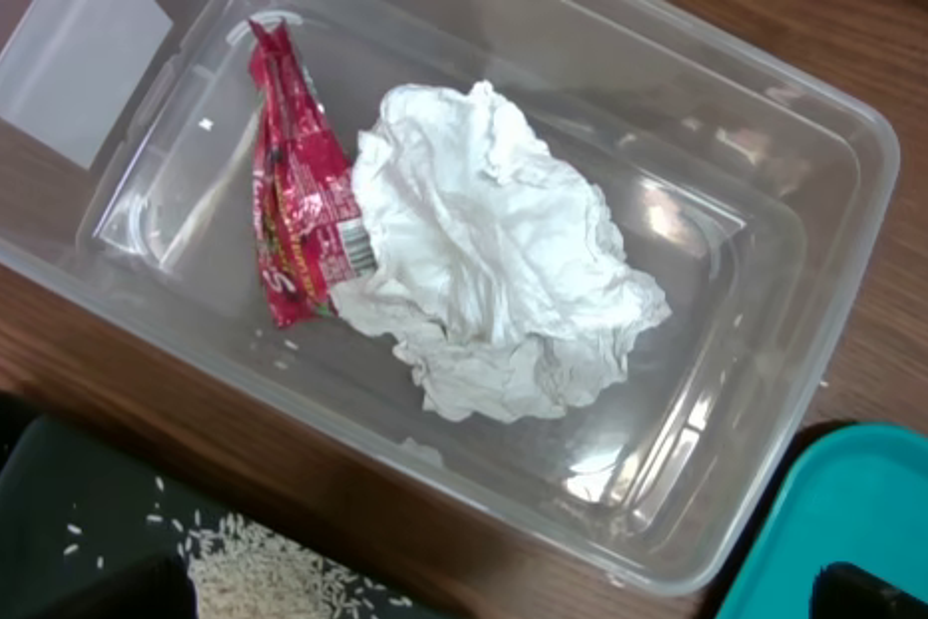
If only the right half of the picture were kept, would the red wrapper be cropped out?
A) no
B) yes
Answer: B
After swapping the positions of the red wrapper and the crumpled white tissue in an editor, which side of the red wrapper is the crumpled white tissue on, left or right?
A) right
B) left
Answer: B
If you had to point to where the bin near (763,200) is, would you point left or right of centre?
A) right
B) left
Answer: A
